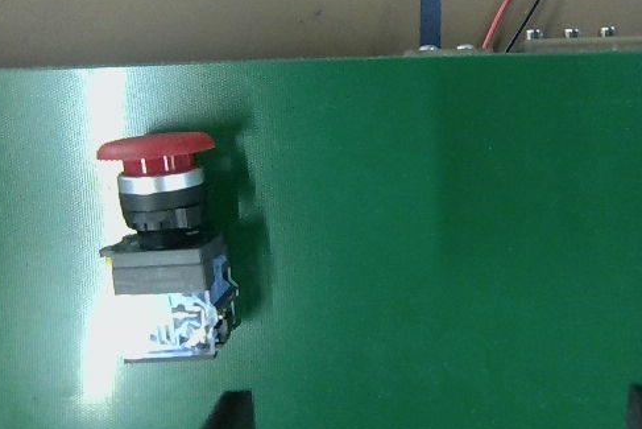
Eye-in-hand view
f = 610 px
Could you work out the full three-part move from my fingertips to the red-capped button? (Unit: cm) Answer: 9.3 cm to the left, 6.1 cm up and 6.2 cm forward
